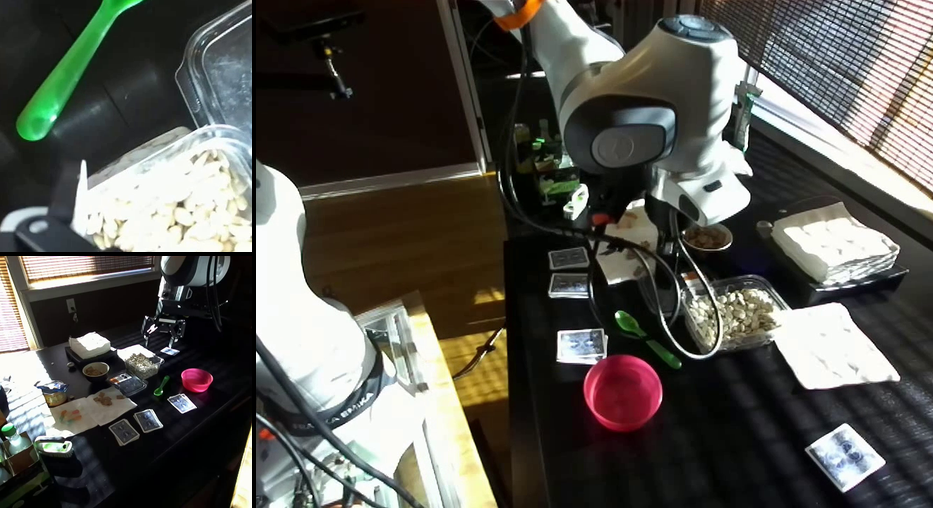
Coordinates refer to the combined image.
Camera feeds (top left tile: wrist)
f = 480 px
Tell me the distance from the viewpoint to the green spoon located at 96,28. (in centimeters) 31.1
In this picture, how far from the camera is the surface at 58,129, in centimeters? 33.3
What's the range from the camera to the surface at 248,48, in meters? 0.334
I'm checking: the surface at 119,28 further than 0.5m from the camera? no
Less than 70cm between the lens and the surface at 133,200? yes
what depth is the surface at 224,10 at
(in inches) 12.7
